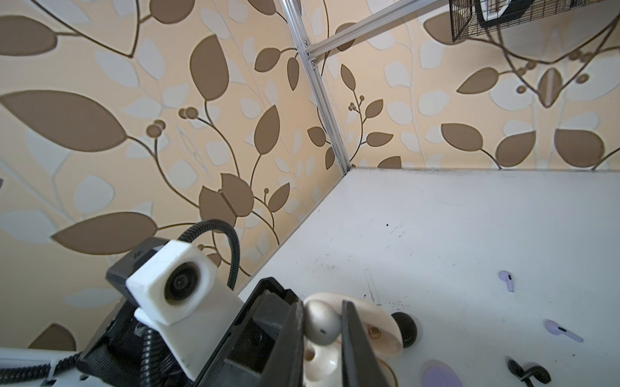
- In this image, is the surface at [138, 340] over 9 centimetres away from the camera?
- yes
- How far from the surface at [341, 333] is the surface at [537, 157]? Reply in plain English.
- My estimate is 70.4 centimetres.
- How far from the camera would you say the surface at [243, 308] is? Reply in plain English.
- It's about 18.3 centimetres away.
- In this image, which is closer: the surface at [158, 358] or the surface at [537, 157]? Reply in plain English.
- That's the surface at [158, 358].
